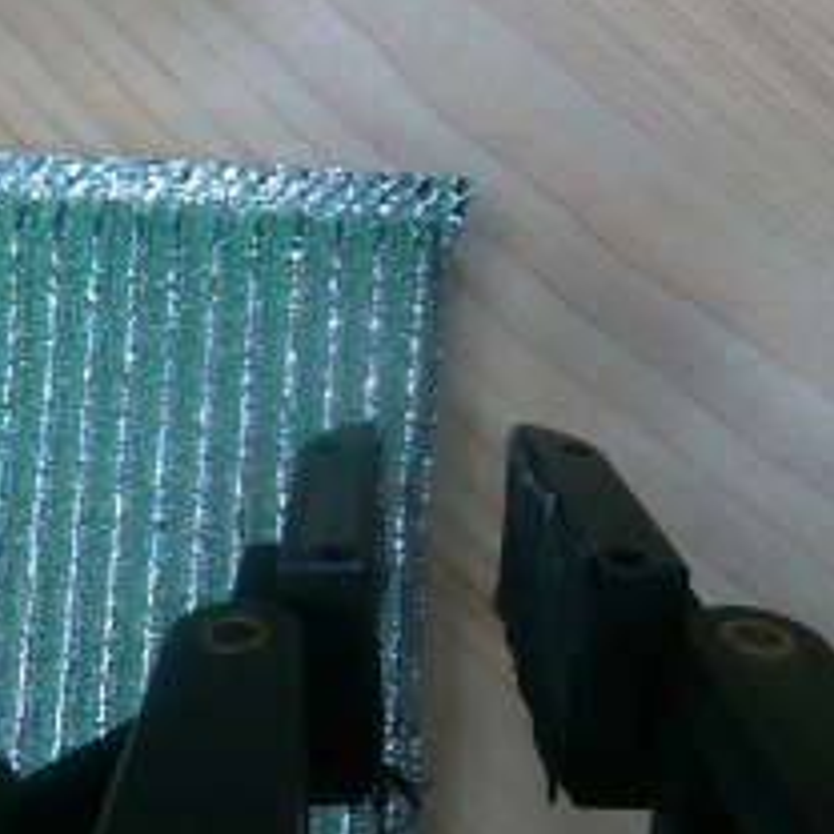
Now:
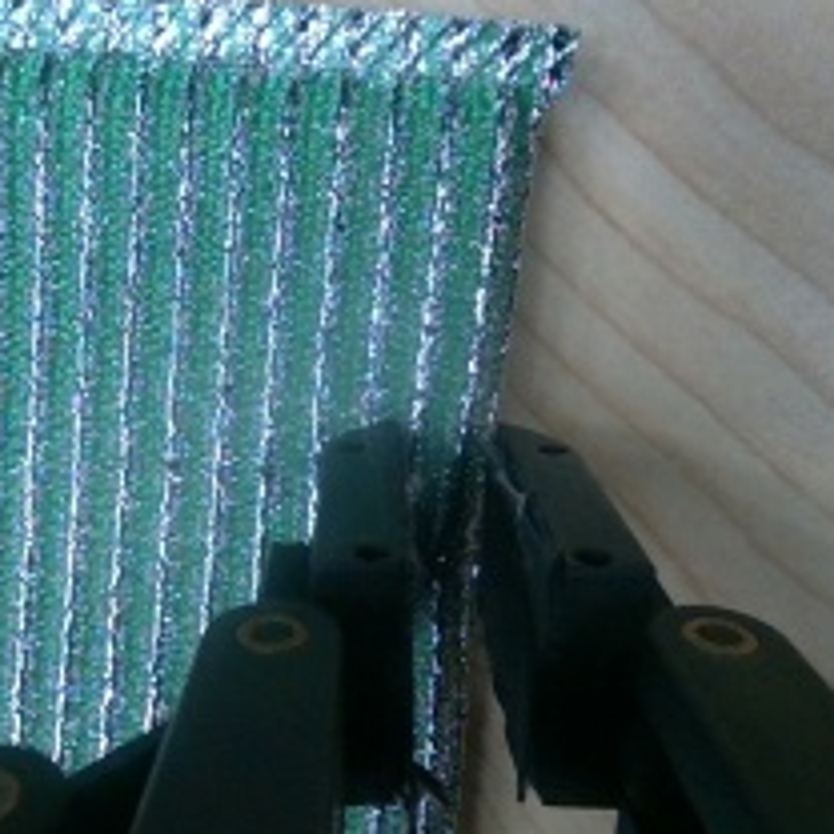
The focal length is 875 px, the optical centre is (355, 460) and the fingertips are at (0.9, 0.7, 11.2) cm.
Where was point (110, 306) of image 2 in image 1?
[108, 395]
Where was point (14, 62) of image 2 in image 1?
[33, 209]
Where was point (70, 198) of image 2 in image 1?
[77, 310]
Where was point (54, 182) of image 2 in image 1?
[64, 298]
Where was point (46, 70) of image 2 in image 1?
[59, 214]
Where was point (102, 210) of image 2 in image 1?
[103, 319]
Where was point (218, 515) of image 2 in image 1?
[198, 567]
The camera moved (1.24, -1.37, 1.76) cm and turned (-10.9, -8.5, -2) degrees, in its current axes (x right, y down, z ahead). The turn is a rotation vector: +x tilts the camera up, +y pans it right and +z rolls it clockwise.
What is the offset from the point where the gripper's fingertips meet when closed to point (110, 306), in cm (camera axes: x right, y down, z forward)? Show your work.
In image 1: (108, 395)
Lens distortion: small
Corrected for the turn = (108, 395) rotated by (10.9, 8.5, 2) degrees = (243, 221)
Parallax in x = 243 - 110 = 133 px
Pixels from centre = 243 - 355 = -112 px
Depth = (focal length * move right - pixels from centre * move ahead) / parallax = (875 * 1.24 - (-112) * 1.76) / 133 = (1085 - (-197.12)) / 133 = 1282.12 / 133 = 9.6 cm
Right of the camera = (x - centre x) * depth / focal length = (110 - 355) * 9.6 / 875 = -2.7 cm
Down from the camera = (y - centre y) * depth / focal length = (306 - 460) * 9.6 / 875 = -1.7 cm
From the fingertips = (right, down, depth) - fingertips = (-2.7, -1.7, 9.6) - (0.9, 0.7, 11.2) = (-3.6, -2.4, -1.6) cm
Would closing now pinch that exact spot? no
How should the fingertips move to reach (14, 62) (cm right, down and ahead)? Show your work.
In image 1: (33, 209)
Lens distortion: small
Corrected for the turn = (33, 209) rotated by (10.9, 8.5, 2) degrees = (167, 22)
Parallax in x = 167 - 14 = 153 px
Pixels from centre = 167 - 355 = -188 px
Depth = (focal length * move right - pixels from centre * move ahead) / parallax = (875 * 1.24 - (-188) * 1.76) / 153 = (1085 - (-330.88)) / 153 = 1415.88 / 153 = 9.3 cm
Right of the camera = (x - centre x) * depth / focal length = (14 - 355) * 9.3 / 875 = -3.6 cm
Down from the camera = (y - centre y) * depth / focal length = (62 - 460) * 9.3 / 875 = -4.2 cm
From the fingertips = (right, down, depth) - fingertips = (-3.6, -4.2, 9.3) - (0.9, 0.7, 11.2) = (-4.5, -4.9, -1.9) cm
Would closing now pinch that exact spot? no
